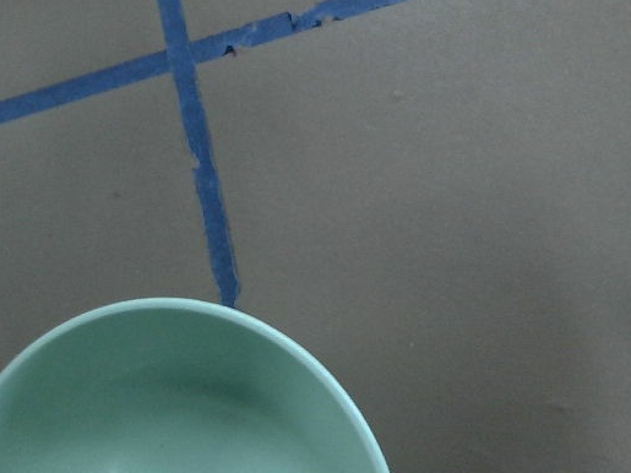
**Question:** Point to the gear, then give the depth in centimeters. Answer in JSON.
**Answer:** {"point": null, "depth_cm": null}

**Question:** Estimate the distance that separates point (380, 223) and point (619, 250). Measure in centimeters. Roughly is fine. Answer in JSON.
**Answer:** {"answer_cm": 8}

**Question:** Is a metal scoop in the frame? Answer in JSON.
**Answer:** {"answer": false}

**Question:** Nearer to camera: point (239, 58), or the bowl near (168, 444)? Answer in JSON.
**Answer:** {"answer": "bowl near (168, 444)"}

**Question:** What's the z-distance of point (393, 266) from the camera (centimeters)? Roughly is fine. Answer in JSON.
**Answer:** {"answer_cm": 21}

